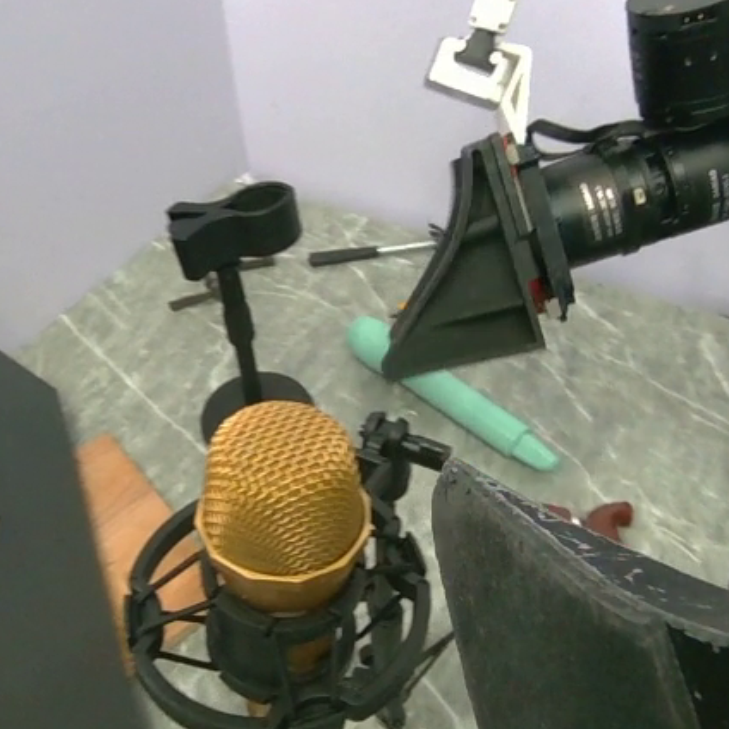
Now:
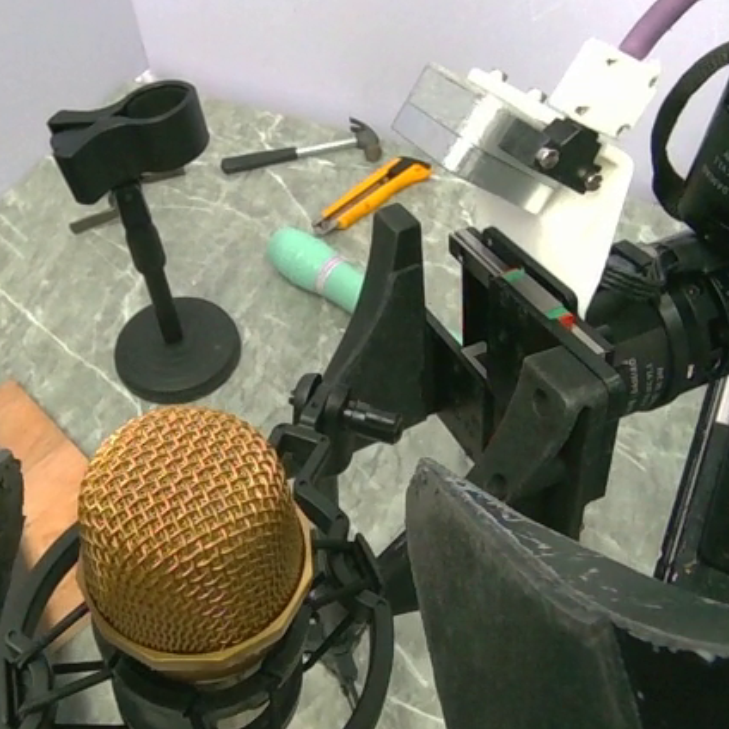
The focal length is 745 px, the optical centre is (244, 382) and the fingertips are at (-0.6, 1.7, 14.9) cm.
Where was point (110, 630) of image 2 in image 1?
[219, 556]
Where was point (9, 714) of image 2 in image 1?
[129, 638]
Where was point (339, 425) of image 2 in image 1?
[398, 454]
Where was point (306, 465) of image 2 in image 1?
[370, 480]
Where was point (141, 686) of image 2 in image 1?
[235, 610]
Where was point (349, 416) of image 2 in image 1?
[407, 447]
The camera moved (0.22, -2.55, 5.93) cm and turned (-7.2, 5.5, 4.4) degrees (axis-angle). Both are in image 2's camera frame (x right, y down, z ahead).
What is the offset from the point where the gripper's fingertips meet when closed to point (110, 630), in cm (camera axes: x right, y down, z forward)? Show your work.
In image 1: (219, 556)
Lens distortion: small
With the camera's turn undone = (219, 556) rotated by (7.2, -5.5, -4.4) degrees = (158, 465)
Shift in y = 465 − 630 = -165 px
Pixels from centre = 465 − 382 = 83 px
Depth = (focal length × move down − pixels from centre × move ahead) ÷ shift = (745 × (-2.55) − 83 × 5.93) ÷ (-165) = (-1899.75 − 492.19) ÷ (-165) = -2391.94 ÷ (-165) = 14.5 cm
Right of the camera = (x − centre x) × depth ÷ focal length = (110 − 244) × 14.5 ÷ 745 = -2.6 cm
Down from the camera = (y − centre y) × depth ÷ focal length = (630 − 382) × 14.5 ÷ 745 = 4.8 cm
Offset = (right, down, depth) − fingertips = (-2.6, 4.8, 14.5) − (-0.6, 1.7, 14.9) = (-2.0, 3.1, -0.4) cm
Would the fingertips close on that exact spot? maybe
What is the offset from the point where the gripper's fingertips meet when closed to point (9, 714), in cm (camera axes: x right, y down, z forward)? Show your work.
In image 1: (129, 638)
Lens distortion: small
With the camera's turn undone = (129, 638) rotated by (7.2, -5.5, -4.4) degrees = (76, 551)
Shift in y = 551 − 714 = -163 px
Pixels from centre = 551 − 382 = 169 px
Depth = (focal length × move down − pixels from centre × move ahead) ÷ shift = (745 × (-2.55) − 169 × 5.93) ÷ (-163) = (-1899.75 − 1002.17) ÷ (-163) = -2901.92 ÷ (-163) = 17.8 cm
Right of the camera = (x − centre x) × depth ÷ focal length = (9 − 244) × 17.8 ÷ 745 = -5.6 cm
Down from the camera = (y − centre y) × depth ÷ focal length = (714 − 382) × 17.8 ÷ 745 = 7.9 cm
Offset = (right, down, depth) − fingertips = (-5.6, 7.9, 17.8) − (-0.6, 1.7, 14.9) = (-5.0, 6.2, 2.9) cm
Would the fingertips close on that exact spot? no
